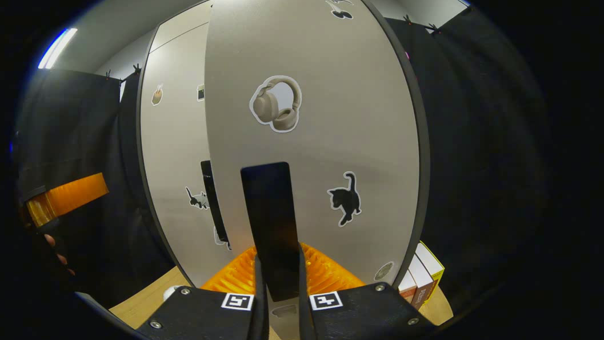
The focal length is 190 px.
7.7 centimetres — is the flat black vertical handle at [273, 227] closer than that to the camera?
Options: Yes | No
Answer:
No
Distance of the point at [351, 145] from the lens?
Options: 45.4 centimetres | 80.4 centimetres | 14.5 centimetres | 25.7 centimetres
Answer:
14.5 centimetres
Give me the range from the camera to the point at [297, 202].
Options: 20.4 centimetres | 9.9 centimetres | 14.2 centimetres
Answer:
14.2 centimetres
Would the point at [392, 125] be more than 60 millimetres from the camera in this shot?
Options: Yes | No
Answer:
Yes
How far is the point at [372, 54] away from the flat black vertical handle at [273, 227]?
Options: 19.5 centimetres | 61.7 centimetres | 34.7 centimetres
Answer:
19.5 centimetres
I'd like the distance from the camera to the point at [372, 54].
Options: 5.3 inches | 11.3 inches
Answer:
5.3 inches
